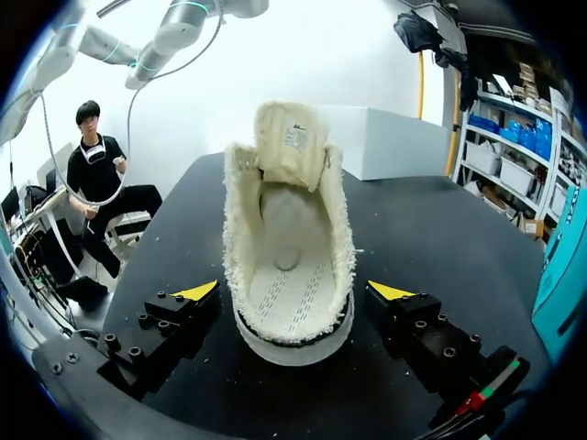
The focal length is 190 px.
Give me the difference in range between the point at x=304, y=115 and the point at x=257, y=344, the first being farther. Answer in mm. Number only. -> 86
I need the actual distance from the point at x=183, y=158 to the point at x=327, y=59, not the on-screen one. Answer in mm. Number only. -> 1361
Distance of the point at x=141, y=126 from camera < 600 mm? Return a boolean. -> false
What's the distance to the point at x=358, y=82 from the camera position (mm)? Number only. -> 1242
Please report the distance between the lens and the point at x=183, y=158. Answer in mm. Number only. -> 1268
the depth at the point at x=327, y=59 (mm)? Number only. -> 1113
